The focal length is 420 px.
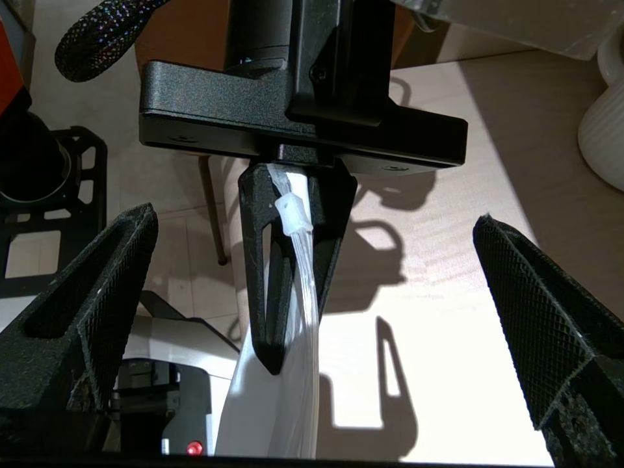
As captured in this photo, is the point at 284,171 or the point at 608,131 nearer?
the point at 284,171

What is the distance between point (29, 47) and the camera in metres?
1.43

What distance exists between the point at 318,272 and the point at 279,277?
0.02m

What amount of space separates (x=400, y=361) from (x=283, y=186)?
0.18m

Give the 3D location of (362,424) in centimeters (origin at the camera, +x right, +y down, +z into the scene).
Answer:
(3.0, 11.4, 25.2)

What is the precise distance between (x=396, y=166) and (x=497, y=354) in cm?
17.4

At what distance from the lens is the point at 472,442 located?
25.1cm

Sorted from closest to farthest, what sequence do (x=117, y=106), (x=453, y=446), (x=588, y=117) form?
1. (x=453, y=446)
2. (x=588, y=117)
3. (x=117, y=106)

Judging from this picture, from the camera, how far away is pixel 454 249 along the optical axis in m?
0.30

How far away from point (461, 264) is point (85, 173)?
459 millimetres

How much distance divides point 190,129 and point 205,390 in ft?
2.30

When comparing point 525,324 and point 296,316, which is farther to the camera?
point 296,316

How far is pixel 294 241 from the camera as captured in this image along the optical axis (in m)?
0.12

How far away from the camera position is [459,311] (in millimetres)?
282

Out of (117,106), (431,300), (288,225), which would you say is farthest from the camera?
(117,106)

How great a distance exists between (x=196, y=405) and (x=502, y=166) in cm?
63.7

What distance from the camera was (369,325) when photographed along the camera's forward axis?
276 mm

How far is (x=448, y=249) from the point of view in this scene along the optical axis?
300 millimetres

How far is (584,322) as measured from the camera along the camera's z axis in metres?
0.08

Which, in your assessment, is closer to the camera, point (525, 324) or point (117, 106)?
point (525, 324)

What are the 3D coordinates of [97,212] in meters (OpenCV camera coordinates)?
(-0.263, -0.026, 0.491)

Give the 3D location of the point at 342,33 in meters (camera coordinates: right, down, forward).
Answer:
(0.009, -0.059, 0.123)

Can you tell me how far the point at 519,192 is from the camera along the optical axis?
0.32m
